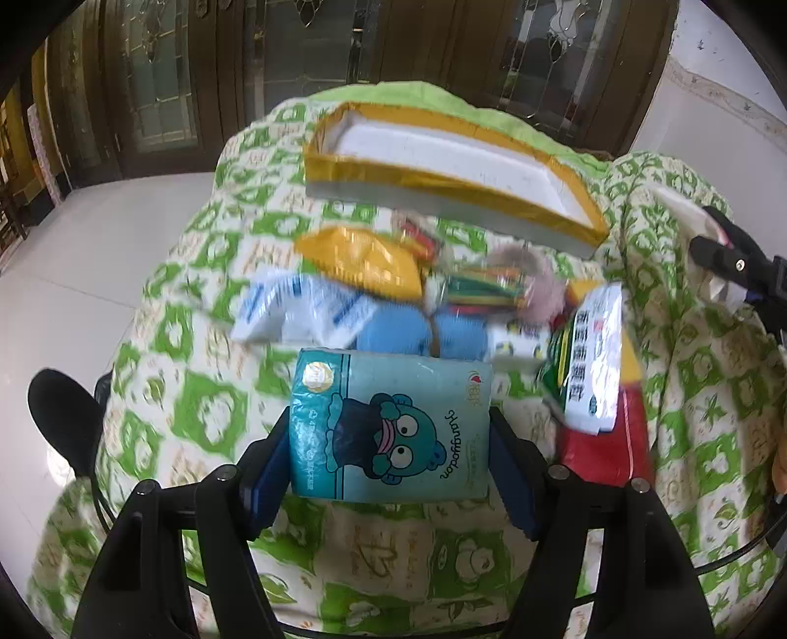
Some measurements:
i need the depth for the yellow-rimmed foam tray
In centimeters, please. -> 30.4
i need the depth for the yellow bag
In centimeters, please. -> 14.4
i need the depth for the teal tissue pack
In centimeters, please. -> 9.4
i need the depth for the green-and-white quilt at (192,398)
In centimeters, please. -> 13.3
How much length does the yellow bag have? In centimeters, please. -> 6.4
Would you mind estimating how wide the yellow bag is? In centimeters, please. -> 2.9
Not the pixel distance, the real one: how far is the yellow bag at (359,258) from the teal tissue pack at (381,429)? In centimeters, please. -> 8.5
